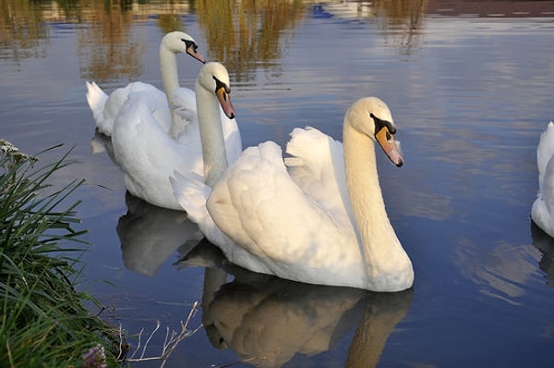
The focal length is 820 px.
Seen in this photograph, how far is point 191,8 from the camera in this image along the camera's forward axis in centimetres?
3180

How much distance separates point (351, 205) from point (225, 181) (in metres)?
1.00

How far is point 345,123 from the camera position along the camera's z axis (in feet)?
19.8

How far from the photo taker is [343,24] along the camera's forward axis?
2544cm

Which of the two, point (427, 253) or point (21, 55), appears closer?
point (427, 253)

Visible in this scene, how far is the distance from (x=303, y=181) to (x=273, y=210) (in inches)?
35.2

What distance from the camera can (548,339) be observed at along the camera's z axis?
5273 millimetres

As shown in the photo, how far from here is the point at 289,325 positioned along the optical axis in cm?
568

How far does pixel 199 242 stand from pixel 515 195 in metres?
3.17

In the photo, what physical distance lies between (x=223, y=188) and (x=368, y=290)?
1374 millimetres

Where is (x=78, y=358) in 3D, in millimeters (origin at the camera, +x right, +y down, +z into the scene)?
(-952, 833, 3904)

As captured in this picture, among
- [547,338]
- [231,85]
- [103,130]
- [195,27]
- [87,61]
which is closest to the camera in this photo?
[547,338]

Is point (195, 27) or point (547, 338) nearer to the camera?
point (547, 338)

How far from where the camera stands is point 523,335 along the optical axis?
17.5ft

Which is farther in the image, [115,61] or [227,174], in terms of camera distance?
[115,61]

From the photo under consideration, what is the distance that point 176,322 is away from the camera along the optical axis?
5.63 m

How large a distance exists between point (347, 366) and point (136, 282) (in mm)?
2083

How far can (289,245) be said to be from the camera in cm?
604

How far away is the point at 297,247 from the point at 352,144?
862mm

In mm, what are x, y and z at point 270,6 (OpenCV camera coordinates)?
(-239, -7088, 32531)

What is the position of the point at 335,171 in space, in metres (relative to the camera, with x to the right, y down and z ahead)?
(0.49, -0.10, 6.84)

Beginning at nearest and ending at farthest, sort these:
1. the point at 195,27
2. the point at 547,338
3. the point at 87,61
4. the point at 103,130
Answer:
the point at 547,338 → the point at 103,130 → the point at 87,61 → the point at 195,27

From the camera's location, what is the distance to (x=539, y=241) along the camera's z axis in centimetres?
699
